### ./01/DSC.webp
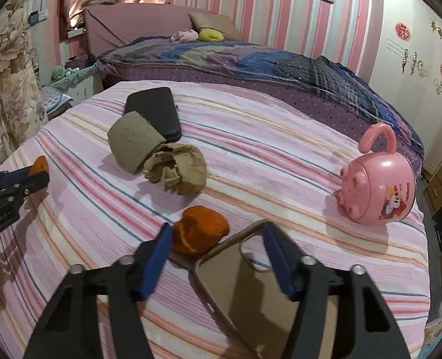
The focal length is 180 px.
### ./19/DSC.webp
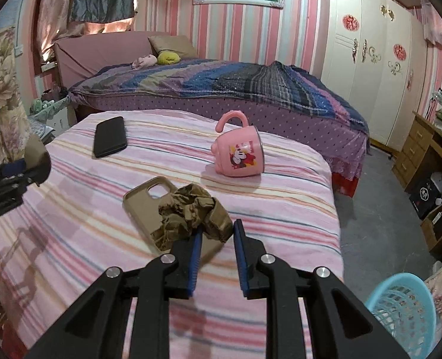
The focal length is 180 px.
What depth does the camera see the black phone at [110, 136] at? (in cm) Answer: Looks like 35.3 centimetres.
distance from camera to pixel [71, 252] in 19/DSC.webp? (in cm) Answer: Maybe 16.2 centimetres.
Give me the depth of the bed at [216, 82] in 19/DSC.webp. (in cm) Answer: Roughly 83.9 centimetres from the viewpoint.
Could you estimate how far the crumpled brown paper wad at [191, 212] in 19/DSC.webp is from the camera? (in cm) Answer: It's 10.0 centimetres away.
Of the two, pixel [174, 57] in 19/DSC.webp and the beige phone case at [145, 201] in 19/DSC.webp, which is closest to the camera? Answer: I'd say the beige phone case at [145, 201] in 19/DSC.webp.
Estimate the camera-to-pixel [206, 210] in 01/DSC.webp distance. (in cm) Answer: It's 12.7 centimetres away.
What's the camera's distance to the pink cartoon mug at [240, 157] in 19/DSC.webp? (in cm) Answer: Estimated at 25.9 centimetres.
